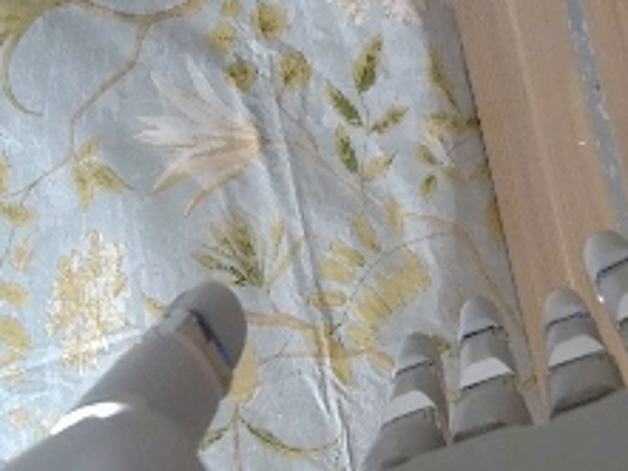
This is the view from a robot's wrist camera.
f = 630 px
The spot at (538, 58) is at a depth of 340 millimeters.
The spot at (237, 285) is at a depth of 505 millimeters.
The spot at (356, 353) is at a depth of 485 millimeters.
